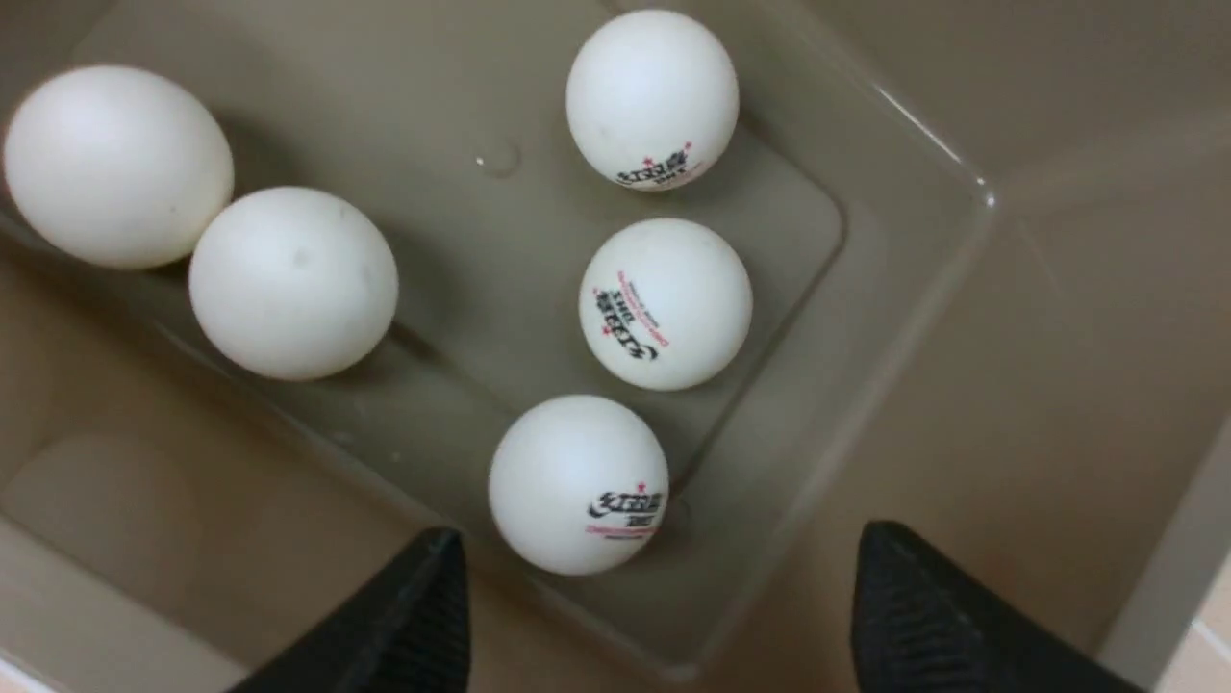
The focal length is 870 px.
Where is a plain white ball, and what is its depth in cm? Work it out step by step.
Pixel: (665, 301)
Edge pixels: (604, 243), (726, 365)
Size in the image = √((726 - 604)² + (365 - 243)²) = 173 px
Real size ≈ 3.7 cm
Depth = focal length · real size / size in the image = 870 · 3.7 / 173 = 18.6 cm
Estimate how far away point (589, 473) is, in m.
0.17
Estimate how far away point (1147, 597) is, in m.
0.15
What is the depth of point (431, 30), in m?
0.20
